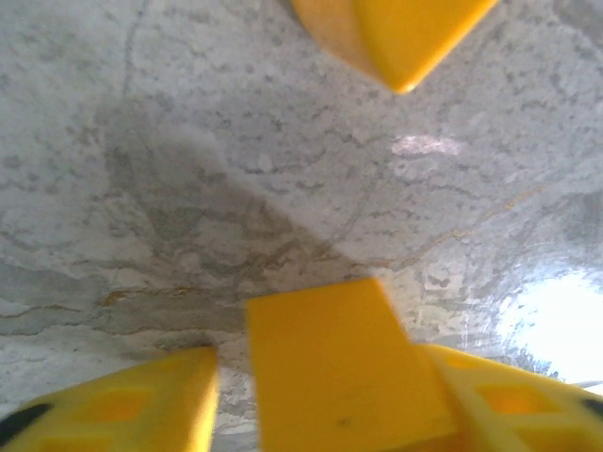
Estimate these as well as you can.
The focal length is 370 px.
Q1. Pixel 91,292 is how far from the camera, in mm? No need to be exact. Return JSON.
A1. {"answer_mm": 76}

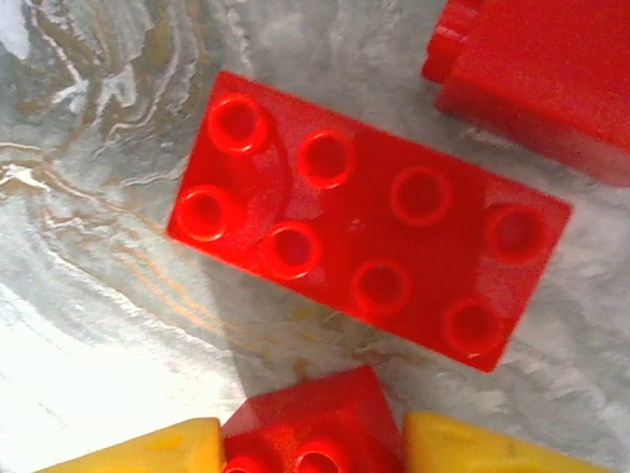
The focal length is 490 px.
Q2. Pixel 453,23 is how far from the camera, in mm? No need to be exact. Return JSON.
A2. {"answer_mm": 70}

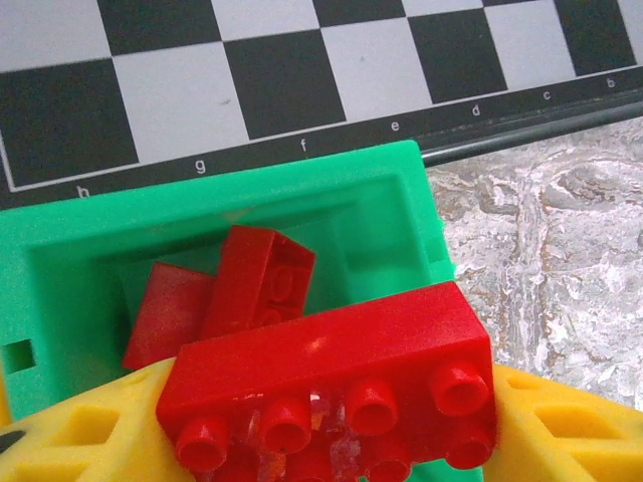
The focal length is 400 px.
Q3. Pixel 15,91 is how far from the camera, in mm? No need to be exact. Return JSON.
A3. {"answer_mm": 132}

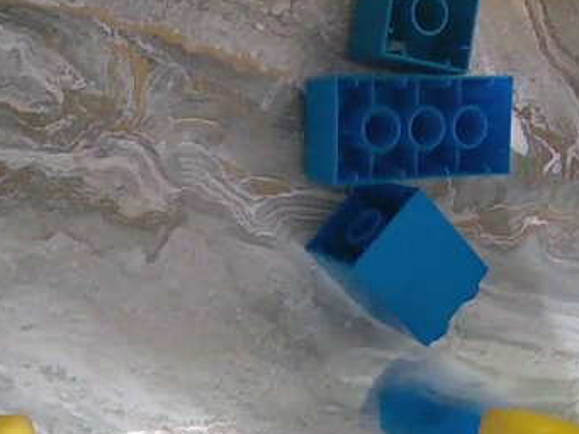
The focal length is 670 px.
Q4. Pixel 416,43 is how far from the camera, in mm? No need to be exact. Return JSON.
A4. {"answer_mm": 204}

